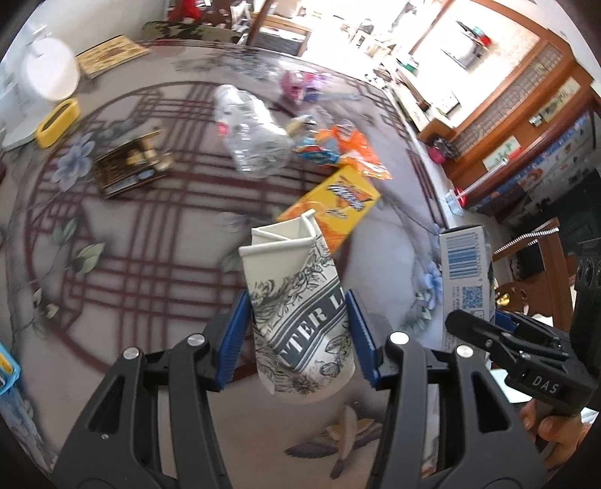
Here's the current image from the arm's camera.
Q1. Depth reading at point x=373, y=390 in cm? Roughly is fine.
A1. 20 cm

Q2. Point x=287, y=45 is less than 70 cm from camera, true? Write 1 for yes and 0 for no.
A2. 0

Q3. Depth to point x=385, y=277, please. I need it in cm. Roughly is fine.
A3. 27 cm

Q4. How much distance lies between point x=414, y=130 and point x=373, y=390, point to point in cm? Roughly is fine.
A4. 284 cm

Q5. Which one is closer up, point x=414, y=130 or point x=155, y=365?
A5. point x=155, y=365

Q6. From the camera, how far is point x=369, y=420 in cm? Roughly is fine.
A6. 18 cm

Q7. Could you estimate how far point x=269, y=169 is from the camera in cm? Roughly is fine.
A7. 24 cm

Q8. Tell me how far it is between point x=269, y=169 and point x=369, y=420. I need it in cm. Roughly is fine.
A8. 30 cm

